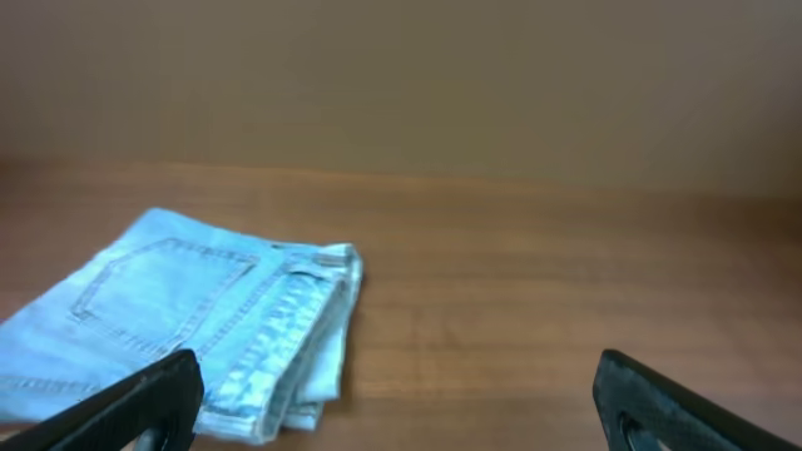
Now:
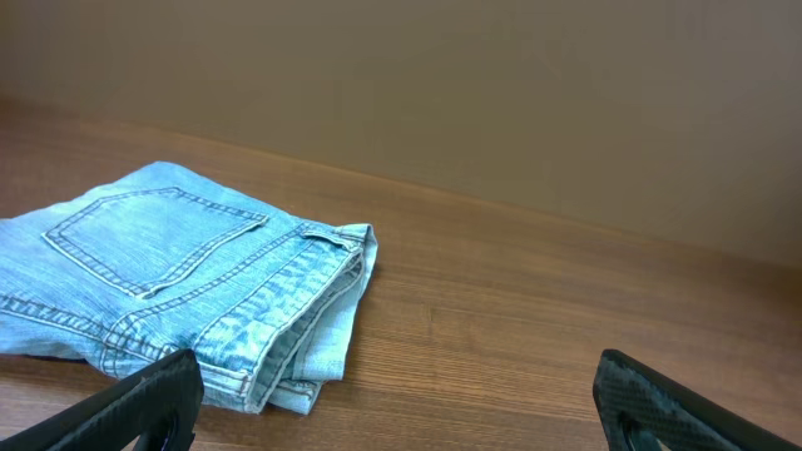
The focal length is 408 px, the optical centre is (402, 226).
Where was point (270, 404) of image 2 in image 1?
[282, 427]
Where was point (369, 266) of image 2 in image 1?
[355, 280]
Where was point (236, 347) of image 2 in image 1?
[244, 398]
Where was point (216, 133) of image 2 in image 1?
[200, 158]
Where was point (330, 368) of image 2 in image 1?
[326, 391]
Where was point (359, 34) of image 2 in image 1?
[315, 46]
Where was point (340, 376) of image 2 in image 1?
[334, 396]
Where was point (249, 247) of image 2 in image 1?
[245, 292]
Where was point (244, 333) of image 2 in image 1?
[249, 385]
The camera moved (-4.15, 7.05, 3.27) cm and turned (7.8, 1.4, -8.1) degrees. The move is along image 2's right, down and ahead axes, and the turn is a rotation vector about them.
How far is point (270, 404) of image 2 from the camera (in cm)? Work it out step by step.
Same point in image 1: (282, 427)
Lens distortion: small
Corrected for the turn = (282, 427) rotated by (-7.8, -1.4, 8.1) degrees = (227, 481)
Disparity in y = 481 - 404 = 77 px
Pixels from centre = 481 - 226 = 255 px
Depth = (focal length × move down - pixels from centre × move ahead) / disparity = (408 × 7.05 - 255 × 3.27) / 77 = (2876.4 - 833.85) / 77 = 2042.55 / 77 = 26.5 cm
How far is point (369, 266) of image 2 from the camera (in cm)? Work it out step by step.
Same point in image 1: (355, 280)
Lens distortion: small
Corrected for the turn = (355, 280) rotated by (-7.8, -1.4, 8.1) degrees = (332, 330)
Disparity in y = 330 - 266 = 64 px
Pixels from centre = 330 - 226 = 104 px
Depth = (focal length × move down - pixels from centre × move ahead) / disparity = (408 × 7.05 - 104 × 3.27) / 64 = (2876.4 - 340.08) / 64 = 2536.32 / 64 = 39.6 cm
